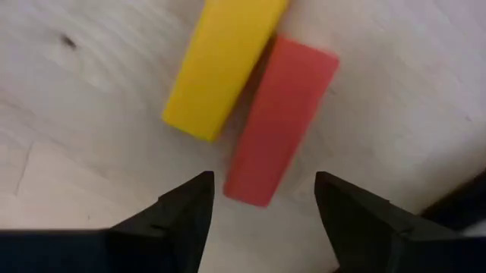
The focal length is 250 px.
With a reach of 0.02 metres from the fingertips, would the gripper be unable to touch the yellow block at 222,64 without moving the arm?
Yes
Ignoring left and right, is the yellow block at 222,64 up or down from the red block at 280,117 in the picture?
up
